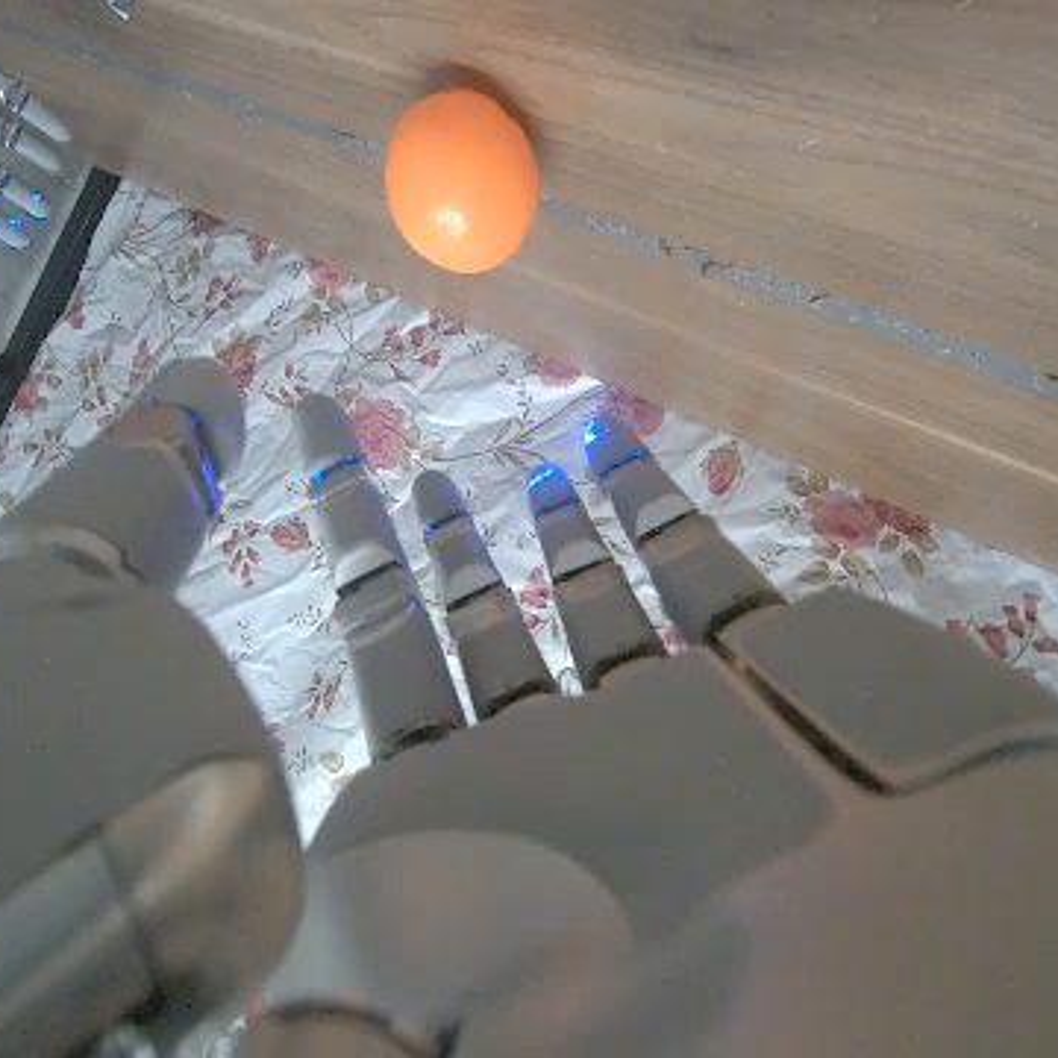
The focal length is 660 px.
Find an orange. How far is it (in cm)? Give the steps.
Location: (456, 166)
Edge pixels: (386, 180), (539, 180)
Span in pixels = 539 - 386 = 153 px
Real span ≈ 7.2 cm
Distance = focal length · real span / span in pixels = 660 · 7.2 / 153 = 31.1 cm
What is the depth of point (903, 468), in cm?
47.4
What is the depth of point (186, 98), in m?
0.492
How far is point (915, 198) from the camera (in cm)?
24.6
